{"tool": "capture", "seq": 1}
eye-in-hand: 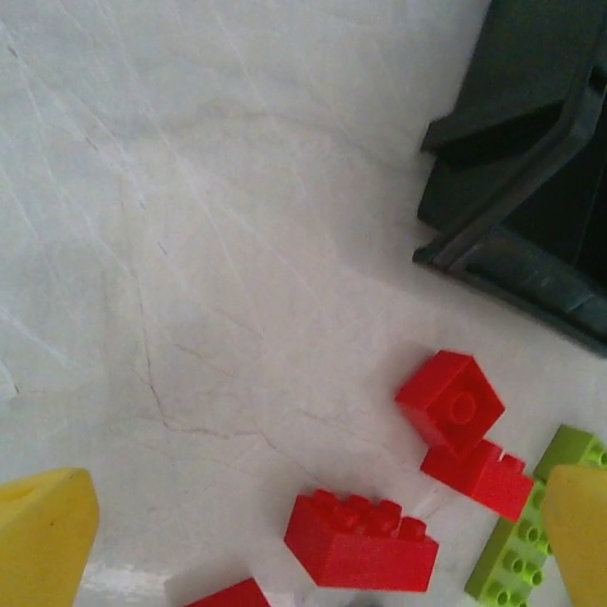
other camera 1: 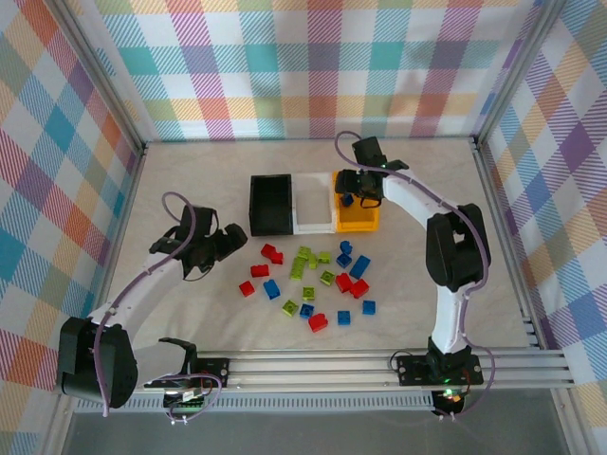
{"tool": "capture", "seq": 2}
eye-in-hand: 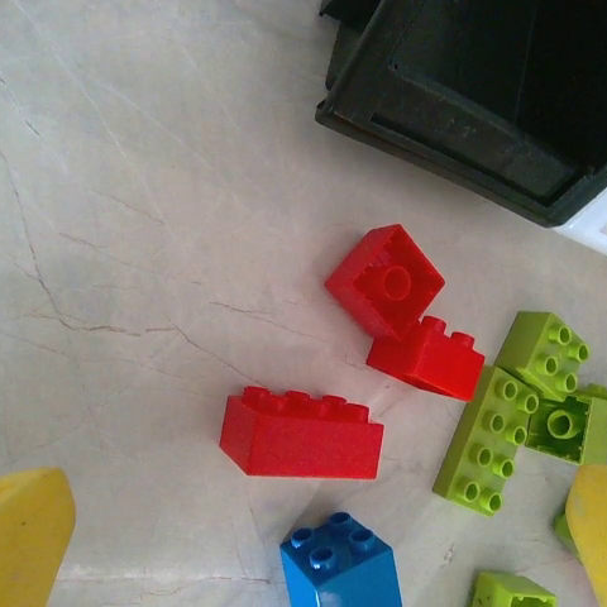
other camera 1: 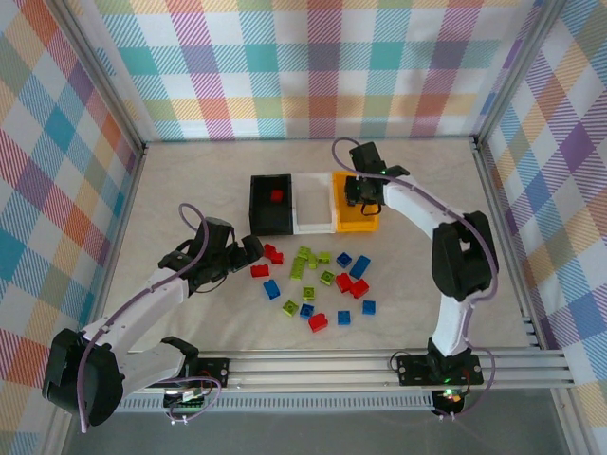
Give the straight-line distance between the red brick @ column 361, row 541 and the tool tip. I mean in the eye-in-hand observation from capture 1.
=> About 4 inches from the red brick @ column 361, row 541.
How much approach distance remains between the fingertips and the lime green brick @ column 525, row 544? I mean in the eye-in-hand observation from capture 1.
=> Around 4 inches forward.
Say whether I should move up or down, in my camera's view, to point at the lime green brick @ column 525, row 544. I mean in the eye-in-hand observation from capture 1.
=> Shift down, then it points at the lime green brick @ column 525, row 544.
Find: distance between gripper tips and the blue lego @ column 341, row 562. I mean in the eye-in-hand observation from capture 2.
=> approx 4 inches
